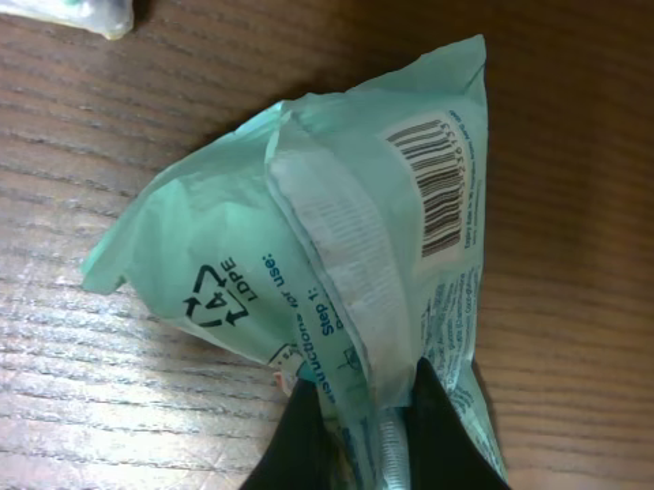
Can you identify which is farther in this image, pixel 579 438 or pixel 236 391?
pixel 579 438

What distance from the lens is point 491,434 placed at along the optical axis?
0.123 m

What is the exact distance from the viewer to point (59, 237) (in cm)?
9.1

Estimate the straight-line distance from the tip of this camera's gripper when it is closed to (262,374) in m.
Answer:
0.024

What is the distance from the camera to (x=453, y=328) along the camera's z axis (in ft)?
0.333

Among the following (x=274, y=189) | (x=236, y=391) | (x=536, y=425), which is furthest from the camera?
(x=536, y=425)

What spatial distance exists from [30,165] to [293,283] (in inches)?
2.19

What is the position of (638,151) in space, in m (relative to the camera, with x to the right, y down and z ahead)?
(0.084, -0.025, 0.114)

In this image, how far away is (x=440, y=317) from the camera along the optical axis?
0.096 metres

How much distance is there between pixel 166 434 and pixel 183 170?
0.205ft

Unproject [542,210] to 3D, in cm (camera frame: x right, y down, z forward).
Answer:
(5.6, -0.9, 11.2)

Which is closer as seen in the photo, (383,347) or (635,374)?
(383,347)

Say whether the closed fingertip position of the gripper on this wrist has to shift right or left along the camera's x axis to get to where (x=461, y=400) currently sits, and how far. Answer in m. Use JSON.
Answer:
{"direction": "right", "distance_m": 0.030}

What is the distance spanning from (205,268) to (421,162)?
0.044 meters

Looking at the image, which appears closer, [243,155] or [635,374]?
[243,155]

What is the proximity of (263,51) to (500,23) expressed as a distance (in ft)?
0.178

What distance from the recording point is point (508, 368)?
12.1cm

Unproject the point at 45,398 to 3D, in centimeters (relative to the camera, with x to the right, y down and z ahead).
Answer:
(-6.0, 3.3, 9.7)

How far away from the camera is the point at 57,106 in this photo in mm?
85

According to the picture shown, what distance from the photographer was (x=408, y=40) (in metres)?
0.095

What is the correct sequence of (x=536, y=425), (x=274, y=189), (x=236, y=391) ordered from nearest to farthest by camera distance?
1. (x=274, y=189)
2. (x=236, y=391)
3. (x=536, y=425)

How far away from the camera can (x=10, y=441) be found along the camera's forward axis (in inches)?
3.86

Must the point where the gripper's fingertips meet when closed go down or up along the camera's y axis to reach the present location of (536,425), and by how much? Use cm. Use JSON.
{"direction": "down", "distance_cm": 2.0}

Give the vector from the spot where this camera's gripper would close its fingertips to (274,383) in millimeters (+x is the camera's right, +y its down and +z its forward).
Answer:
(-18, -1, 13)

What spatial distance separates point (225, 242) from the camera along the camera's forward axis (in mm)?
81

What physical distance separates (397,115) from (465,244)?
3.1 centimetres

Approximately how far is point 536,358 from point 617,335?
2.8cm
